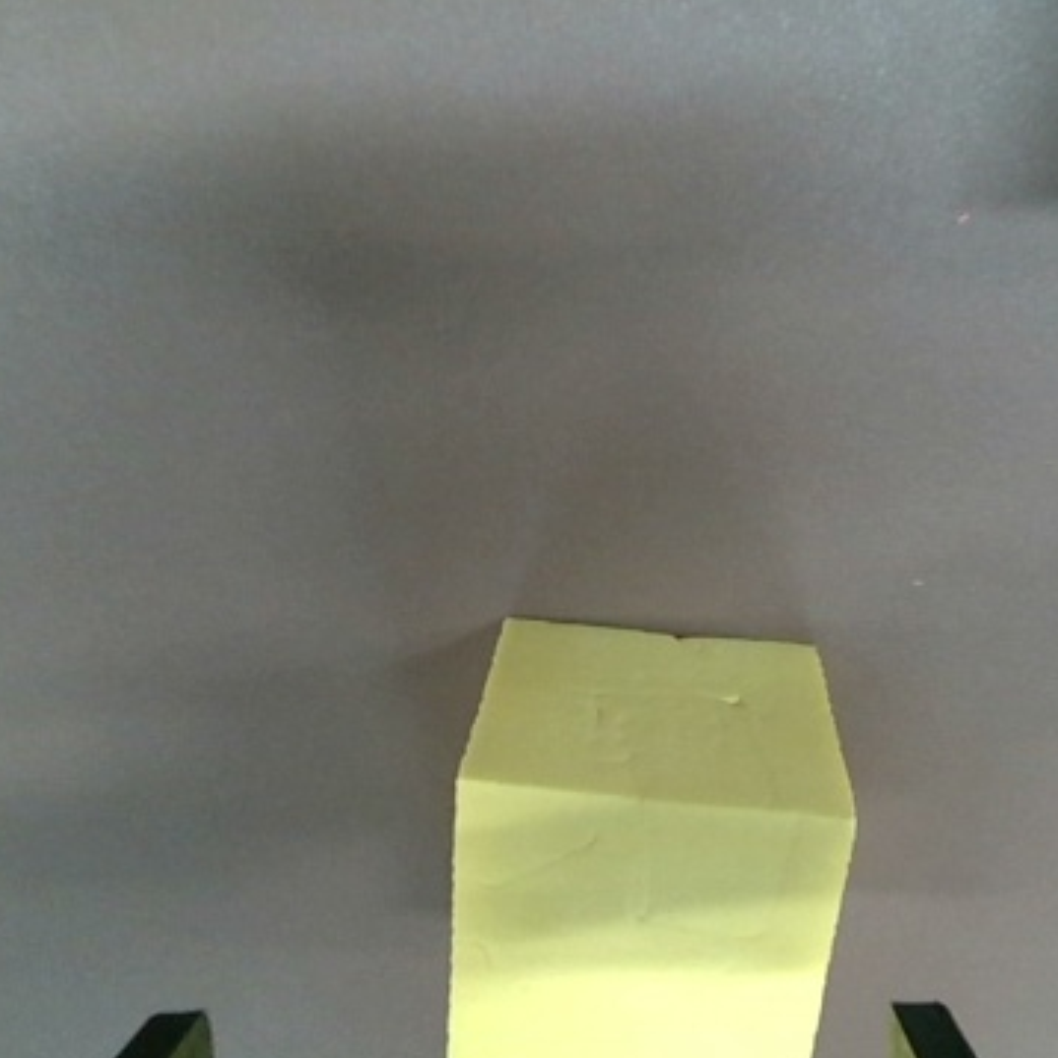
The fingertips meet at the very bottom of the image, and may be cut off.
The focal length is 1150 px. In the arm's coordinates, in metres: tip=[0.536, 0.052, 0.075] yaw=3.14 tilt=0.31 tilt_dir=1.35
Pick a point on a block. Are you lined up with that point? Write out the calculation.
Block: at (657, 820)
Going straight down, the gripper lands at: (568, 922)
Offset right in the image: about 0.014 m
Offset up in the image: about 0.019 m
Image right, in the arm's axes = (cos(yaw), sin(yaw)) = (cos(3.14), sin(3.14)) = (-1.000, 0.002)
Image up, in the arm's axes = (-sin(yaw), cos(yaw)) = (-0.002, -1.000)
Move = offset right * image right + offset up * image up = 0.014 * (-1.000, 0.002) + 0.019 * (-0.002, -1.000) = (-0.014, -0.019) m
Target = tip + move = (0.536, 0.052) + (-0.014, -0.019) = (0.522, 0.033) m
Length of the move = sqrt((-0.014)^2 + (-0.019)^2) = 0.024 m
Lined up (within 0.02 m)? 0.024 >= 0.02, so no
